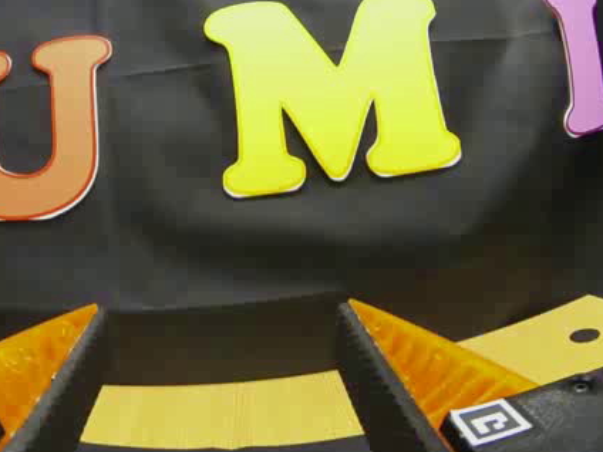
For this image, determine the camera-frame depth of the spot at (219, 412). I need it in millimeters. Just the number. 578
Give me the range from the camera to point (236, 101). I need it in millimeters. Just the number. 574
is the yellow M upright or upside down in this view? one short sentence The yellow M is upright, tilted slightly.
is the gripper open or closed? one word Open
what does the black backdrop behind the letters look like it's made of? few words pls Dark fabric or cloth
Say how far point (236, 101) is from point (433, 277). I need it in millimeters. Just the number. 410
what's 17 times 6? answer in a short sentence 17 times 6 is 102.
